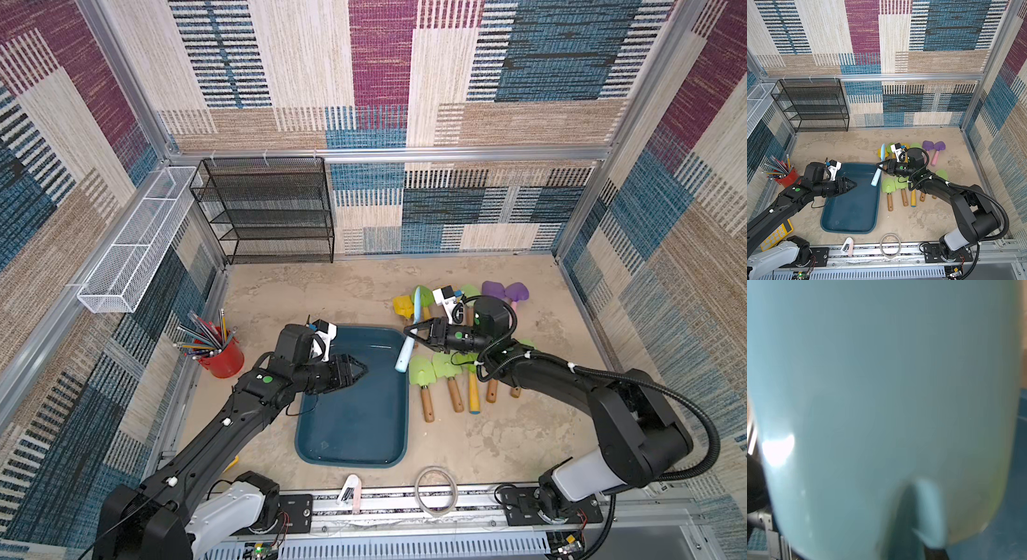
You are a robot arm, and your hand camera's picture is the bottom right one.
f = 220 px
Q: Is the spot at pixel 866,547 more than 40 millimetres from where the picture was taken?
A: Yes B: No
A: A
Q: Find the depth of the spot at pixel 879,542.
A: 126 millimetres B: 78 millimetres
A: B
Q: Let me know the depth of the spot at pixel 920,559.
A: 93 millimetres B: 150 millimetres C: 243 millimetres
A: A
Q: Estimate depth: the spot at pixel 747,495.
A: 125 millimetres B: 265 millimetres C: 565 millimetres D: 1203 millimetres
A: B
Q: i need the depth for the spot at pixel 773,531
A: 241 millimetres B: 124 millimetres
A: A
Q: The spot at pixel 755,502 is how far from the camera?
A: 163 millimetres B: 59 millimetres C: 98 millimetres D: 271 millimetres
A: D
